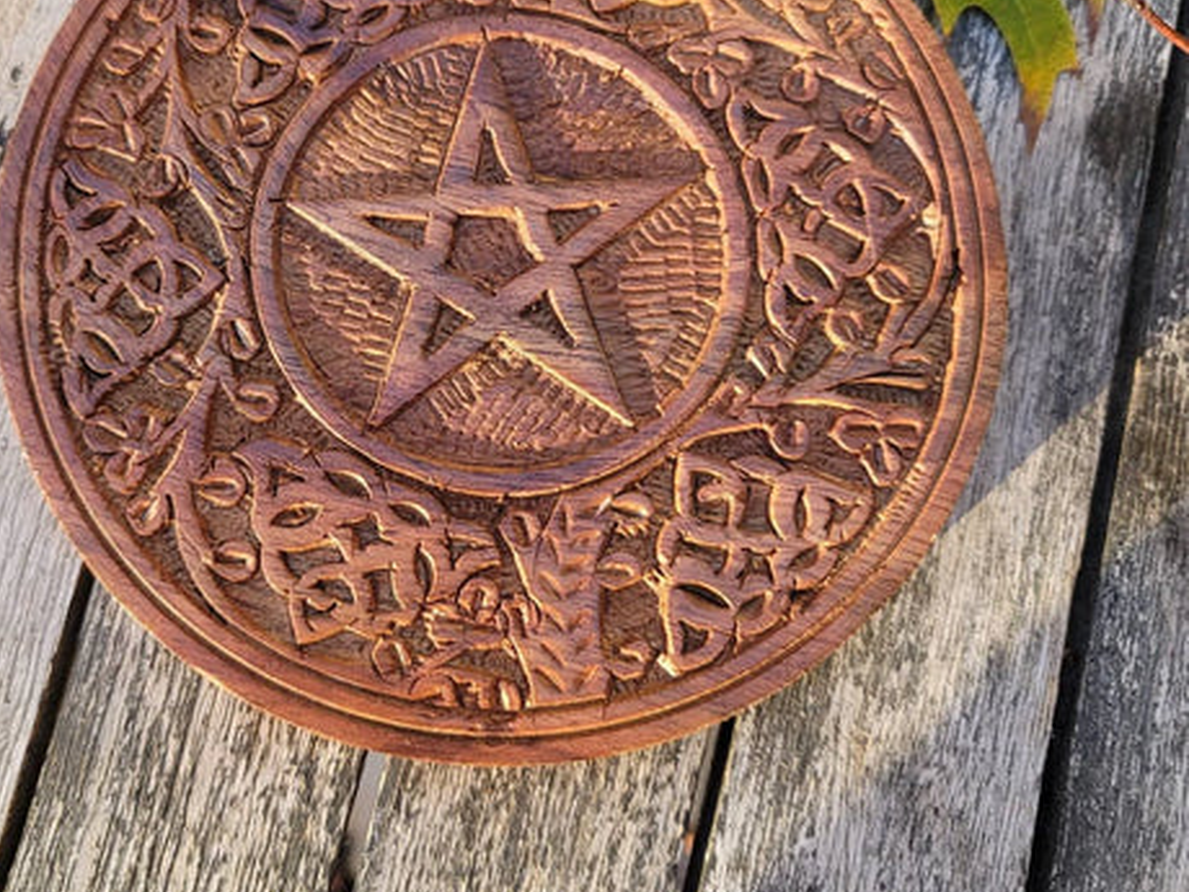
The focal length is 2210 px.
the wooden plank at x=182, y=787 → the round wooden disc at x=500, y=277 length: 4.7 in
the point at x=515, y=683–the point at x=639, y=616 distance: 1.1 in
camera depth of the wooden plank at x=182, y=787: 17.3 in
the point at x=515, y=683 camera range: 16.5 in
